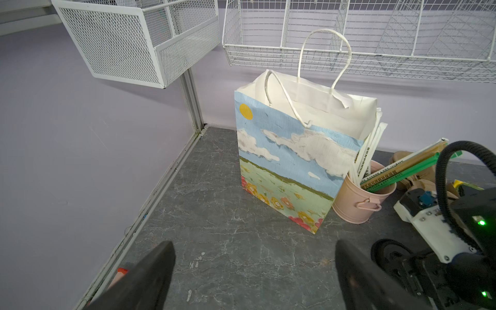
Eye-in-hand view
If the pink bucket seen at (355, 204) were slid straight up to the top edge of the photo, would it still be in the right half?
(A) yes (B) no

(A)

Should the operator aim the camera further left or right to push the pink bucket seen at (355, 204) out of the frame sooner?
(A) left (B) right

(A)

